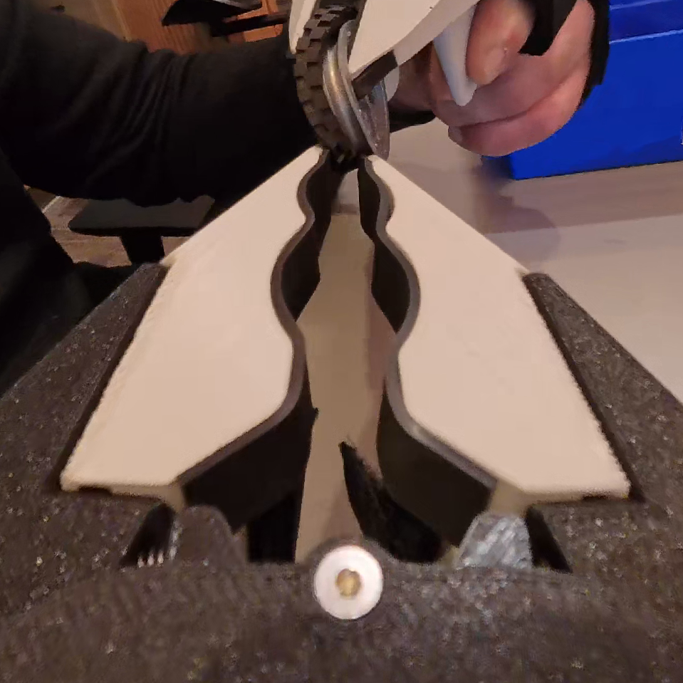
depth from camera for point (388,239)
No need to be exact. Maybe 10 centimeters.
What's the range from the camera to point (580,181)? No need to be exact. Point (580,181) sits about 39 centimeters away.
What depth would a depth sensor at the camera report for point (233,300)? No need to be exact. Approximately 9 centimeters.
